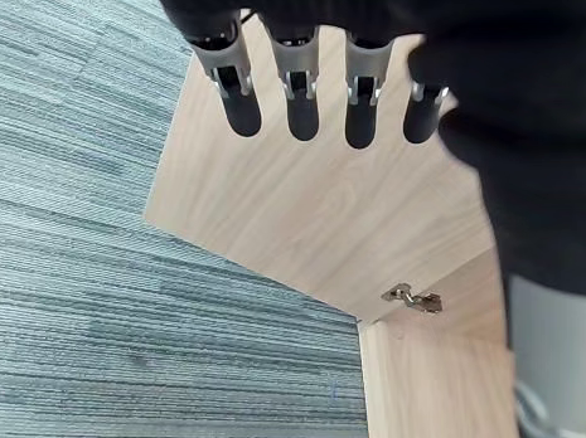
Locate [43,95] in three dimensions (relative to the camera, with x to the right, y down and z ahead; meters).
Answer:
(-0.368, -0.184, 0.609)

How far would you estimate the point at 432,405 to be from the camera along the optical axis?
1.782 ft

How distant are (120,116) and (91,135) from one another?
68 mm

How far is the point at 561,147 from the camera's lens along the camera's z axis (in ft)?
0.16

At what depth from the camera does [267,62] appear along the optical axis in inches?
12.71

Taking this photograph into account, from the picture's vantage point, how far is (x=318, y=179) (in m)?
0.40

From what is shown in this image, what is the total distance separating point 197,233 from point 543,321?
47.1 cm

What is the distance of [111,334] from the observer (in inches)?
17.96

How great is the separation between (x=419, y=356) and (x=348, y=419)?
141 millimetres

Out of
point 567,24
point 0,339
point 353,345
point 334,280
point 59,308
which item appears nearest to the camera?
point 567,24

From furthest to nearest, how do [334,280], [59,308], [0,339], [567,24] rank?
1. [334,280]
2. [59,308]
3. [0,339]
4. [567,24]

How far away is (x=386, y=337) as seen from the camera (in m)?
0.58

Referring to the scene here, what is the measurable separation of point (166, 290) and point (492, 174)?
50.6 centimetres

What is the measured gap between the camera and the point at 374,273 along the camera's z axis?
500 mm

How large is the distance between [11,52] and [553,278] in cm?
78.6

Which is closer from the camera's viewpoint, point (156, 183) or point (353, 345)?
point (156, 183)

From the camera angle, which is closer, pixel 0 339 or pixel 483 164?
pixel 483 164

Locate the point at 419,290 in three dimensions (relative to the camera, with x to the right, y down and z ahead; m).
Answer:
(0.167, 0.095, 0.513)

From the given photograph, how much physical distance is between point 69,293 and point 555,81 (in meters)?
0.51

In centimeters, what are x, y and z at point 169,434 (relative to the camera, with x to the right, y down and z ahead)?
(-13.0, 22.9, 42.5)

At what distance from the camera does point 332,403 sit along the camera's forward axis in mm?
533

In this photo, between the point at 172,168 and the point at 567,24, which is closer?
the point at 567,24

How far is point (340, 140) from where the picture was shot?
1.186ft
